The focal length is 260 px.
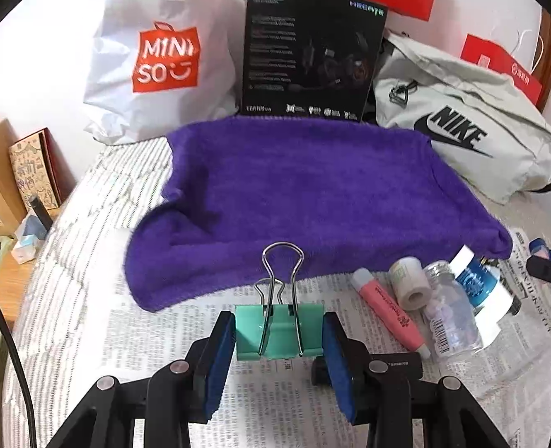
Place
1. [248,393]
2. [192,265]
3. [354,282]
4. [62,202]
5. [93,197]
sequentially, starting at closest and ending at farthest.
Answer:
[248,393], [192,265], [354,282], [93,197], [62,202]

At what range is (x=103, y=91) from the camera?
0.863ft

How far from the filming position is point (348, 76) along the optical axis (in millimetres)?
353

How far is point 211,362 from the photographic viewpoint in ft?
0.244

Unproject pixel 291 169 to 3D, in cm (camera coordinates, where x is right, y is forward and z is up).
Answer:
(1.8, 28.4, 6.2)

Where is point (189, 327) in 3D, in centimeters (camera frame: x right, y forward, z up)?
(-6.0, 15.7, -7.0)

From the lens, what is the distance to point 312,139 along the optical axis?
0.322 meters

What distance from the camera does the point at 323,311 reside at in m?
0.112

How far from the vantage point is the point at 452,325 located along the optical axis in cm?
13.9

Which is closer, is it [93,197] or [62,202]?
[93,197]

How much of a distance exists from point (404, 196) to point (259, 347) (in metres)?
0.249

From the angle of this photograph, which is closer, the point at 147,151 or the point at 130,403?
the point at 130,403

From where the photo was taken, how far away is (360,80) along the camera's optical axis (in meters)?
0.357

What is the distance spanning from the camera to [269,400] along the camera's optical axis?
12.6 cm

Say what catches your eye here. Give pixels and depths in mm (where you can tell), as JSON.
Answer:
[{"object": "newspaper", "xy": [282, 414], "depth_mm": 120}, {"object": "purple towel", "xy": [315, 190], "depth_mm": 261}, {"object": "blue-labelled bottle", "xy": [479, 281], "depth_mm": 165}, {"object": "black box", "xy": [311, 53], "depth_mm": 323}, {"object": "Miniso bag", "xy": [162, 61], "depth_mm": 242}, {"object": "clear pill bottle", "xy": [454, 310]}]

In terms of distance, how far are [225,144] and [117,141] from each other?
0.185 meters

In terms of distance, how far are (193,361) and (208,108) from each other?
1.145 feet

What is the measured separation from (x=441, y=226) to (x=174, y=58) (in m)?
0.366
